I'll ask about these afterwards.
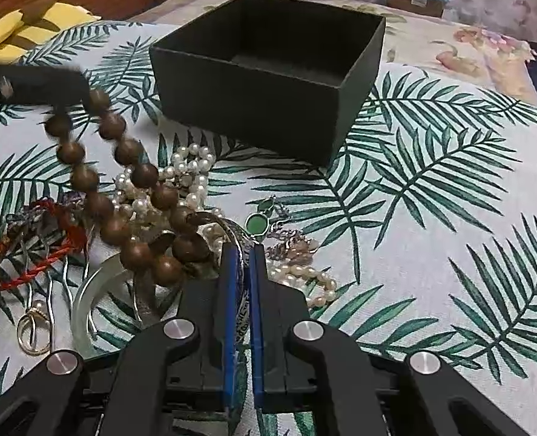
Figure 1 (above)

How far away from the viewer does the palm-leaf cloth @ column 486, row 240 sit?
Close to 7 inches.

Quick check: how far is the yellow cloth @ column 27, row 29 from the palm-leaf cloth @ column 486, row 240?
It comes to 31 inches.

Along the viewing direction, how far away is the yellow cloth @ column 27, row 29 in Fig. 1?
Close to 22 inches.

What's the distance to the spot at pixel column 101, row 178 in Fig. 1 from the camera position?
Looks like 9 inches.

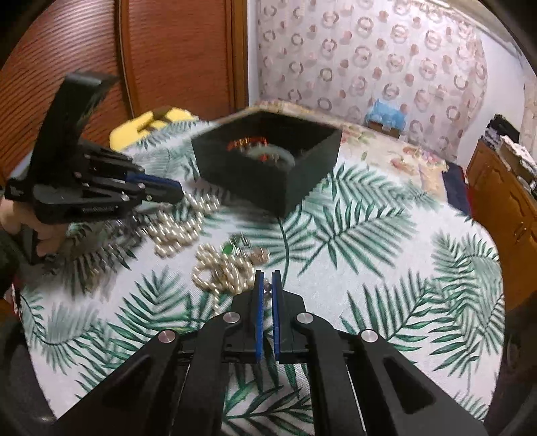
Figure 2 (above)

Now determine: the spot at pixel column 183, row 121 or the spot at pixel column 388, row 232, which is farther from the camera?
The spot at pixel column 183, row 121 is deeper.

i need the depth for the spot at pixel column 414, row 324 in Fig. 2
It's about 5 inches away.

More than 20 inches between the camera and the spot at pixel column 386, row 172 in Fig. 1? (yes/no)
No.

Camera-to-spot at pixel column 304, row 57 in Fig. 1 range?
Somewhere near 12 inches.

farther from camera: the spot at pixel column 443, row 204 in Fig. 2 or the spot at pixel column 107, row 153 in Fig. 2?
The more distant is the spot at pixel column 443, row 204 in Fig. 2.

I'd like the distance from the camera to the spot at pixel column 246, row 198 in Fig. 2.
8 inches or so.

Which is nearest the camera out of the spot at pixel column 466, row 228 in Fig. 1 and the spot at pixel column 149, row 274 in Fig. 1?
The spot at pixel column 149, row 274 in Fig. 1 is nearer the lens.

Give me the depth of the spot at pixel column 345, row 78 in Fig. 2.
It's roughly 58 inches from the lens.

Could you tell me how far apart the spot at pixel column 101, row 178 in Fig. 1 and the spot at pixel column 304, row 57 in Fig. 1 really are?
roughly 8 inches

